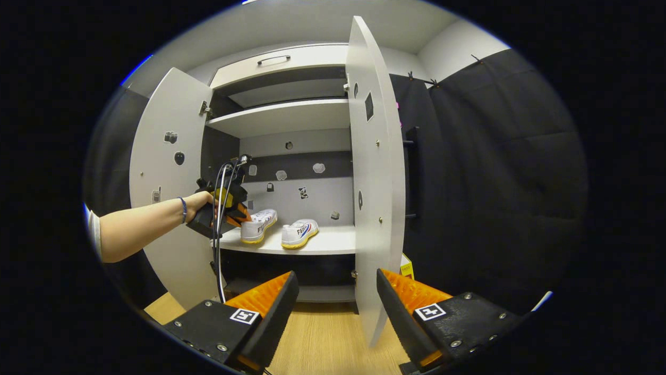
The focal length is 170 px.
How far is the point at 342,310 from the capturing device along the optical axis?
487mm

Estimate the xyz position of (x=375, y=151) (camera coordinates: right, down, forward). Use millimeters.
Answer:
(56, -53, 214)

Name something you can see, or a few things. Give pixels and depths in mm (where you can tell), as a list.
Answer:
- shoe cabinet (282,117): 531 mm
- wooden floor (322,342)
- handle (273,59)

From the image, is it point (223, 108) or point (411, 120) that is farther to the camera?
point (411, 120)

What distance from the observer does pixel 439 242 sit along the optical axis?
79.1 centimetres

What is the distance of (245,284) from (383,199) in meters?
0.679

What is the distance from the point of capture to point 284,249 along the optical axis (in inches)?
18.99

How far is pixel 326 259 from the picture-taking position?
70.9cm

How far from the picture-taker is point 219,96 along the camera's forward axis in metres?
0.478

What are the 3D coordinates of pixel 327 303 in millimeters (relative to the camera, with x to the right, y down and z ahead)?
(-21, 523, 528)

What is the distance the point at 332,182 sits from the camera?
29.41 inches

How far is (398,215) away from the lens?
166mm

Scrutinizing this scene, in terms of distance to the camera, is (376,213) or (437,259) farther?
(437,259)

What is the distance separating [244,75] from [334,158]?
559 millimetres

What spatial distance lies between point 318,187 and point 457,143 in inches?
33.35

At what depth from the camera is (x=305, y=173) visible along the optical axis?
2.436 ft

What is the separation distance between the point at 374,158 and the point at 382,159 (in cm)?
3.7

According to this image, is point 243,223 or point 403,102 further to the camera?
point 403,102
